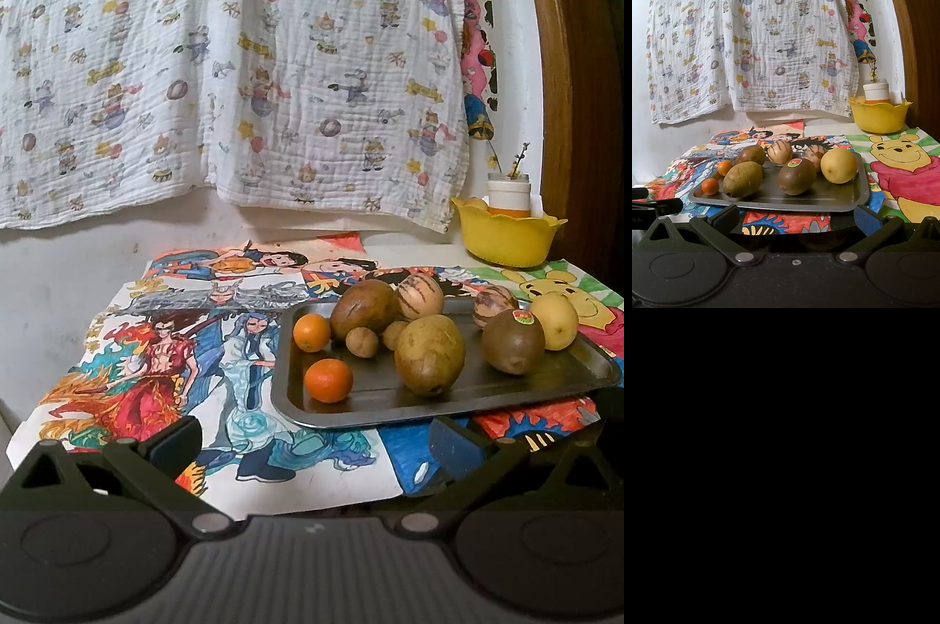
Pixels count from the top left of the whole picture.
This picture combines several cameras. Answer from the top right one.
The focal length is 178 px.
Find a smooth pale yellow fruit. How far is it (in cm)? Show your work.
Position in the image: (838, 166)
Endpoints: (822, 172), (856, 158)
Span in pixels = sqrt((856 - 822)^2 + (172 - 158)^2) = 37 px
Physical span ≈ 5.5 cm
Distance = focal length * physical span / span in pixels = 178 * 5.5 / 37 = 26.5 cm
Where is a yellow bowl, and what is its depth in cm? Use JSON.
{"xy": [878, 117], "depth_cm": 44.1}
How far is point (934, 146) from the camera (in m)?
0.353
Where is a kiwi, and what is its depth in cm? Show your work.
Position in the image: (796, 176)
Endpoints: (781, 189), (813, 163)
Span in pixels = sqrt((813 - 781)^2 + (189 - 163)^2) = 41 px
Physical span ≈ 6.0 cm
Distance = focal length * physical span / span in pixels = 178 * 6.0 / 41 = 26.0 cm
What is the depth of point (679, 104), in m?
0.646
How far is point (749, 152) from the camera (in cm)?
34.7
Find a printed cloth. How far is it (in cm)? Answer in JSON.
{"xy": [752, 56], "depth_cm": 53.7}
